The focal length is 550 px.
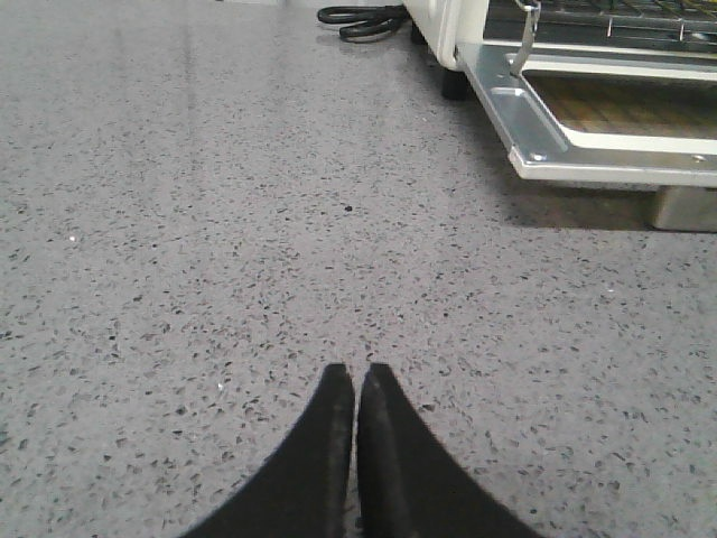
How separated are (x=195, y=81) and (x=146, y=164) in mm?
128

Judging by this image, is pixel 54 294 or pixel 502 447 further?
pixel 54 294

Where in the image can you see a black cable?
[361,20]

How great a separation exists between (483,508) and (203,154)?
0.262 meters

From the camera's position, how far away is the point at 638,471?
155 mm

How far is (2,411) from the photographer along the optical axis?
0.158 m

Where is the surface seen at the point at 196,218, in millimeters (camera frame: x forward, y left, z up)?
(245, 72, 13)

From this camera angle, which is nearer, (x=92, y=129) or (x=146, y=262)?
(x=146, y=262)

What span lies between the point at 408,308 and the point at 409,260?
0.031m

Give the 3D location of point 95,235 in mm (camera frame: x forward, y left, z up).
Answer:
(229, 108, 4)

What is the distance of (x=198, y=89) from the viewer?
0.375 metres

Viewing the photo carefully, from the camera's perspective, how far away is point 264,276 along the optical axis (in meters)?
0.214

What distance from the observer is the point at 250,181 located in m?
0.275

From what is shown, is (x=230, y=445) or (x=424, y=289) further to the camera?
(x=424, y=289)

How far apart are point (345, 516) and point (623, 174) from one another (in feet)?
0.719

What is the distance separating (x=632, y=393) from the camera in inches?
7.02

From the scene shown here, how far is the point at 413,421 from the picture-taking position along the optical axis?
0.289 ft

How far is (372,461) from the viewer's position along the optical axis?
8.5cm
